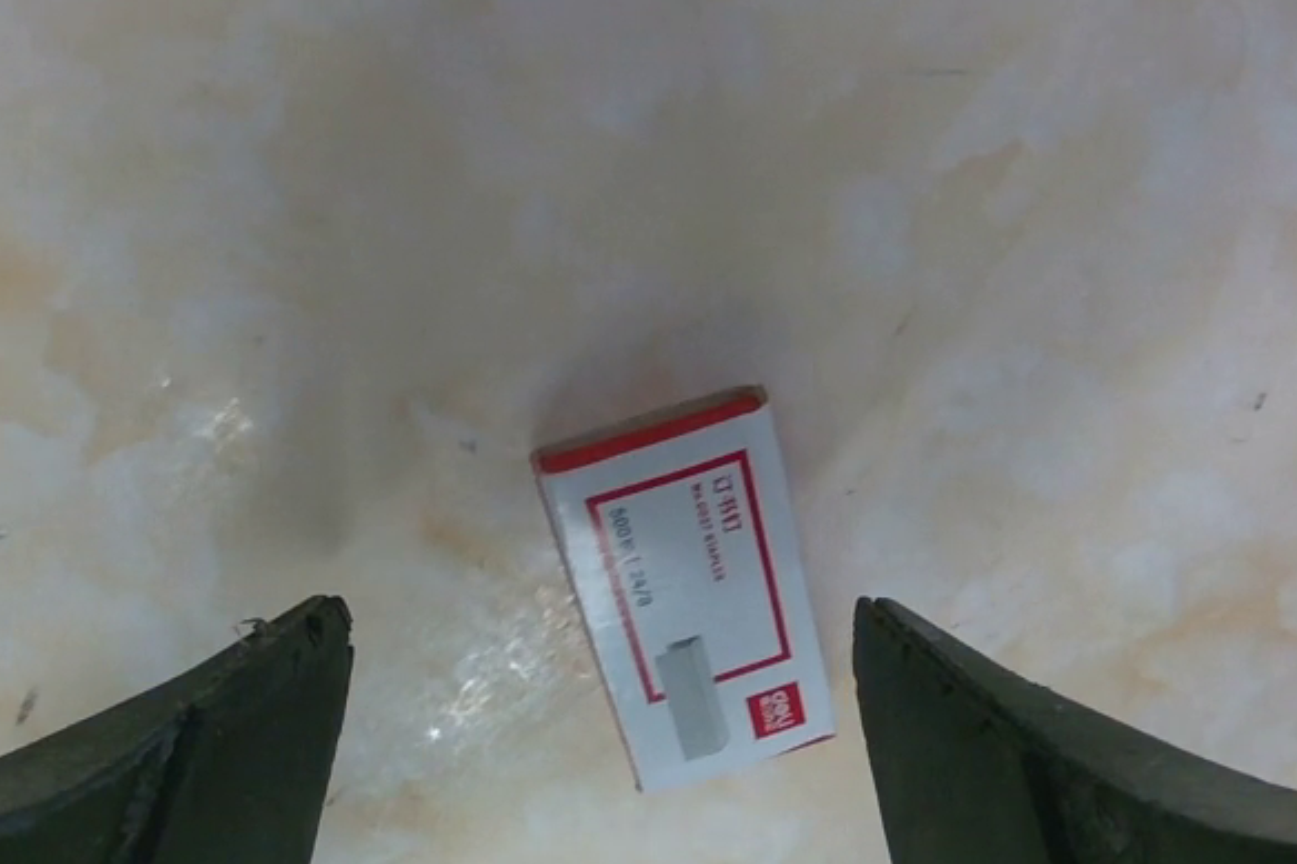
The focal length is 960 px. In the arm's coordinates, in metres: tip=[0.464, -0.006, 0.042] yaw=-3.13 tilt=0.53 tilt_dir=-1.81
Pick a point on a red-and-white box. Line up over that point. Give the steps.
Red-and-white box: pixel (662, 485)
Where the gripper would land: (588, 589)
Gap right in the image ≈ 0.012 m
Gap up in the image ≈ 0.018 m
Image right, in the arm's axes = (cos(yaw), sin(yaw)) = (cos(-3.13), sin(-3.13)) = (-1.000, -0.012)
Image up, in the arm's axes = (-sin(yaw), cos(yaw)) = (0.012, -1.000)
Move = gap right × image right + gap up × image up = 0.012 × (-1.000, -0.012) + 0.018 × (0.012, -1.000) = (-0.012, -0.018) m
Goal = tip + move = (0.464, -0.006) + (-0.012, -0.018) = (0.452, -0.024) m
Distance to move = √((-0.012)² + (-0.018)²) = 0.022 m
Already lined up (within 0.02 m)? 0.022 ≥ 0.02, so no
